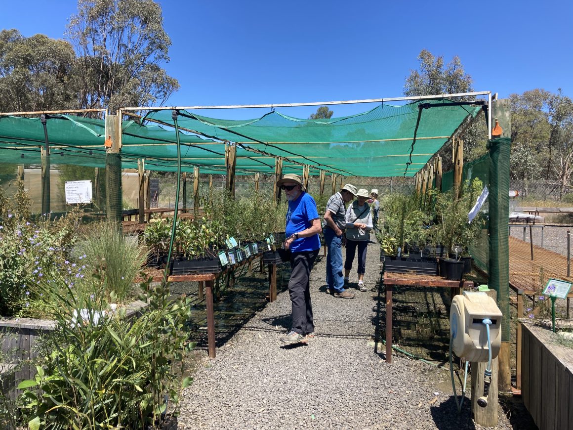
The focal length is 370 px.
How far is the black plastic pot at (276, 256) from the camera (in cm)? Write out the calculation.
Edges: (263, 259), (290, 253)
Real size ≈ 36.4 cm
Apparent size = √((290 - 263)² + (259 - 253)²) = 28 px
Distance from the camera = focal length × real size / apparent size = 370 × 36.4 / 28 = 481.0 cm
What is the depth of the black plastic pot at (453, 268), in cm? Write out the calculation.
Edges: (440, 269), (463, 269)
Real size ≈ 20.7 cm
Apparent size = 463 - 440 = 23 px
Distance from the camera = focal length × real size / apparent size = 370 × 20.7 / 23 = 333.0 cm
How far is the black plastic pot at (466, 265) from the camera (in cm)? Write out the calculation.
Edges: (466, 256), (466, 273)
Real size ≈ 16.2 cm
Apparent size = 273 - 256 = 17 px
Distance from the camera = focal length × real size / apparent size = 370 × 16.2 / 17 = 352.6 cm
